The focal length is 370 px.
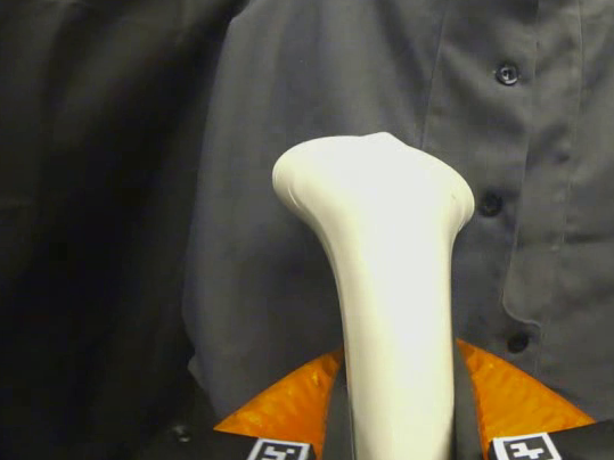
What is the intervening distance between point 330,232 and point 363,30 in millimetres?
201

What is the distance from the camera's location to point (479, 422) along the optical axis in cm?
8.1

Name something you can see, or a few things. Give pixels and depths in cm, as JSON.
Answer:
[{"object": "cream garment steamer", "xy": [384, 269], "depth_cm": 11.9}, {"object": "dark grey button-up shirt", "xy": [578, 157], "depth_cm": 20.0}]

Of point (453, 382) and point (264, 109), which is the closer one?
point (453, 382)

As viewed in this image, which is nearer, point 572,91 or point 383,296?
point 383,296

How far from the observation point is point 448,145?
230mm

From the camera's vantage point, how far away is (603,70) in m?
0.184

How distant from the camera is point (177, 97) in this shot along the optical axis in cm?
80.1

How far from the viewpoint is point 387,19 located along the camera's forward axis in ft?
0.764

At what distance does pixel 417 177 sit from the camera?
0.440ft

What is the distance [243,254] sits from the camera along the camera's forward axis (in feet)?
0.827

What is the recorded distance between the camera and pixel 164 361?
0.857 m

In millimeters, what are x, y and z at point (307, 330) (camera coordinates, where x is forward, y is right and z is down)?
(247, -3, 78)

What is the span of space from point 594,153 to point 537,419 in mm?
219

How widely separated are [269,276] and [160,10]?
79.7 cm

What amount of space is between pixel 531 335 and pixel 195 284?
0.783ft

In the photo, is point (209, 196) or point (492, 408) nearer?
point (492, 408)

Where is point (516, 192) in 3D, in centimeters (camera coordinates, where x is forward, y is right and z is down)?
(21.7, 13.7, -2.6)
